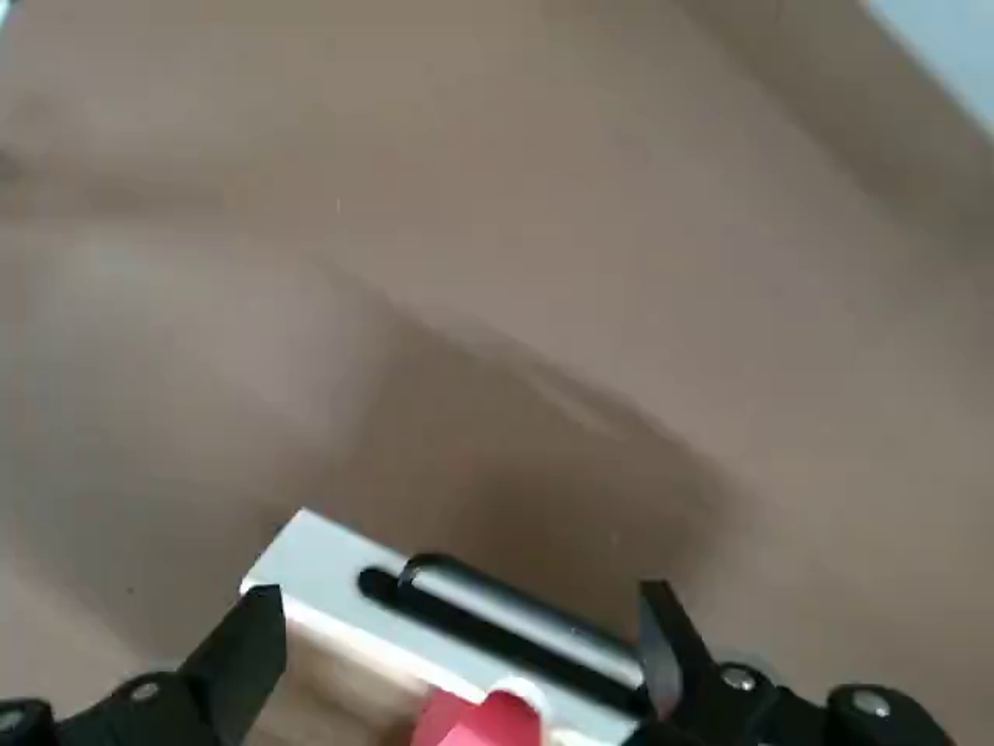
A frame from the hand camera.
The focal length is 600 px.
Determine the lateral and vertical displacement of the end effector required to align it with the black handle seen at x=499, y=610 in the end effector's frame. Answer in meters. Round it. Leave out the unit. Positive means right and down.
(0.01, 0.10)
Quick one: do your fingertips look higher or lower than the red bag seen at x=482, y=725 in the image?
Higher.
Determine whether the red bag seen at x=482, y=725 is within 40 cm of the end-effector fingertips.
Yes.
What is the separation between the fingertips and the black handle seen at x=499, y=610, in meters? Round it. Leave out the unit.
0.21
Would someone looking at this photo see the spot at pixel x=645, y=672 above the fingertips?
No.
